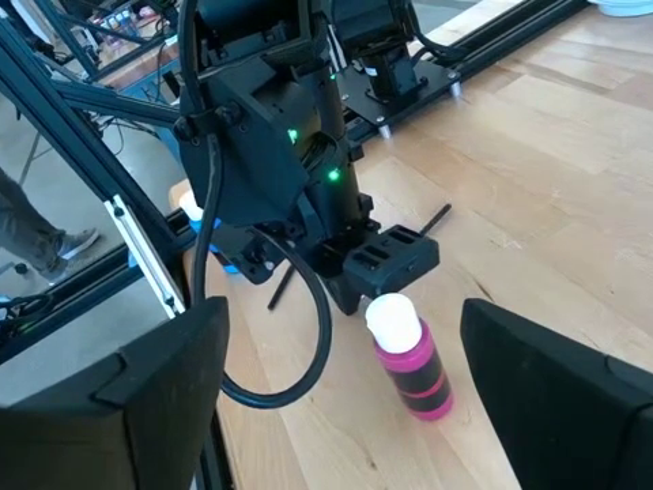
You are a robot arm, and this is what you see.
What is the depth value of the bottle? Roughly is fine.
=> 247 mm
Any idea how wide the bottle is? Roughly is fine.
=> 33 mm
